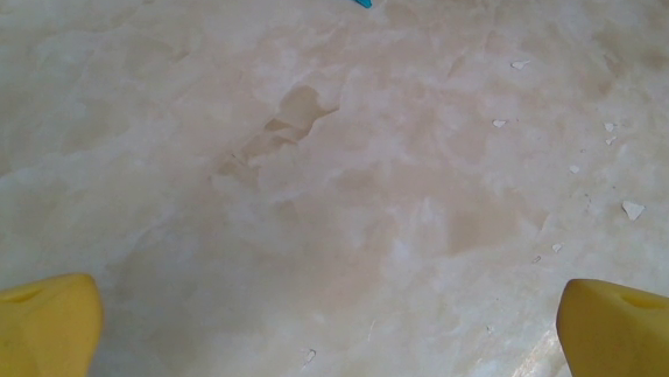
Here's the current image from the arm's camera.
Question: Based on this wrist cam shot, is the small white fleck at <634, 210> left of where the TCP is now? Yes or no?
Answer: No.

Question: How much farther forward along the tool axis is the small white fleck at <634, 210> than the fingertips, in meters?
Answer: 0.166 meters.

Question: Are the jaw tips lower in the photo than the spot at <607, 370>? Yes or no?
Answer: No.

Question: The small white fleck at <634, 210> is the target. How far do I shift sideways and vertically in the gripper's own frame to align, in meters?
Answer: 0.191 meters right; 0.096 meters down.

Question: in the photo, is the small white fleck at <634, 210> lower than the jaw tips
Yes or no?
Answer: No.

